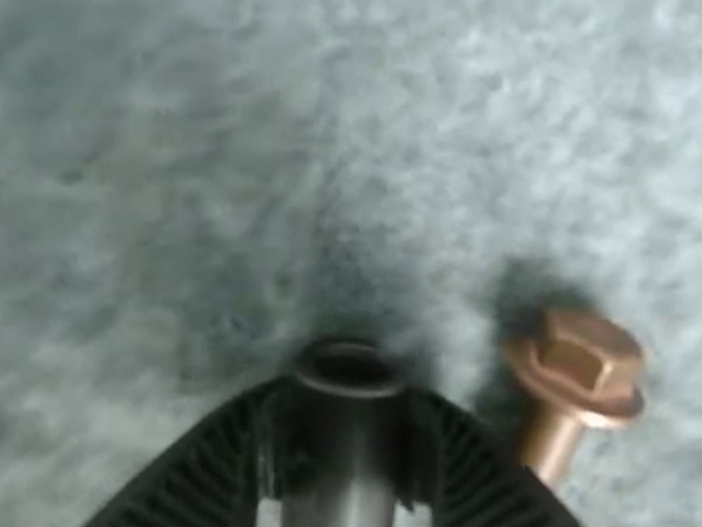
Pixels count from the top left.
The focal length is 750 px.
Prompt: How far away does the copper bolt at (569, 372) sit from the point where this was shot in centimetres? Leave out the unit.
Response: 10.3

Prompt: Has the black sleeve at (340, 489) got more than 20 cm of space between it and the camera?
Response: No

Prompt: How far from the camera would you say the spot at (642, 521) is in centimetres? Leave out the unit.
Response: 12.2

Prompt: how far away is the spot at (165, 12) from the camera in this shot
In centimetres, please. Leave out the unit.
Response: 10.6

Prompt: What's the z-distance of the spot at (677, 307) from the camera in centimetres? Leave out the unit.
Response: 11.1

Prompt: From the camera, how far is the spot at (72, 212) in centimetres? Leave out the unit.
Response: 11.7

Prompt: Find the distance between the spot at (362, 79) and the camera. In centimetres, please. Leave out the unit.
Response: 10.6

